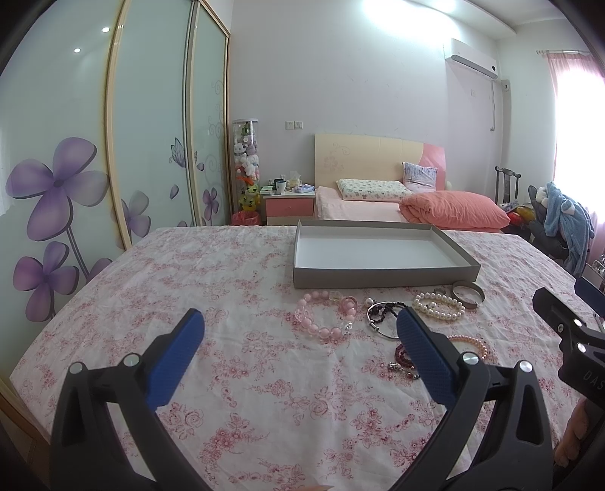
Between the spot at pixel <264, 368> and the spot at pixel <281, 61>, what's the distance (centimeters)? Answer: About 254.9 centimeters.
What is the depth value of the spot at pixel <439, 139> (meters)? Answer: About 2.098 meters.
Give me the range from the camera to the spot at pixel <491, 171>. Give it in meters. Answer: About 2.206 meters.
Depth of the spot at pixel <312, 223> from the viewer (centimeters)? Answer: About 50.7 centimeters.
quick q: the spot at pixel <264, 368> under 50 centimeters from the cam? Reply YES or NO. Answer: YES.
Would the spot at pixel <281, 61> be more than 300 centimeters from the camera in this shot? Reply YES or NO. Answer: NO.
